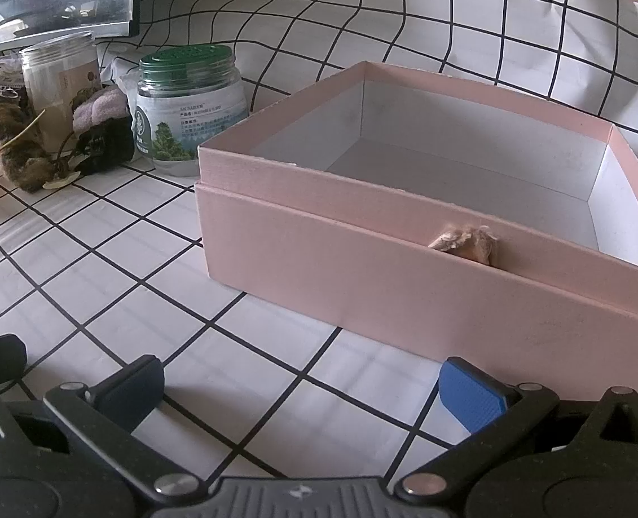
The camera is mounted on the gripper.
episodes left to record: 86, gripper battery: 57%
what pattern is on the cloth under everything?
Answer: It has a grid of dark lines on a white background.
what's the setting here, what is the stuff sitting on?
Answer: The items are on a flat surface covered with a light sheet that also rises up behind them.
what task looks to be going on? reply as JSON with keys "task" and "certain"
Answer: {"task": "possibly picking up the small crumpled item on the rim of the open box", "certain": false}
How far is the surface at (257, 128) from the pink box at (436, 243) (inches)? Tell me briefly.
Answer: Around 4.1 inches, point to point.
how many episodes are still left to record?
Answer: 86 episodes
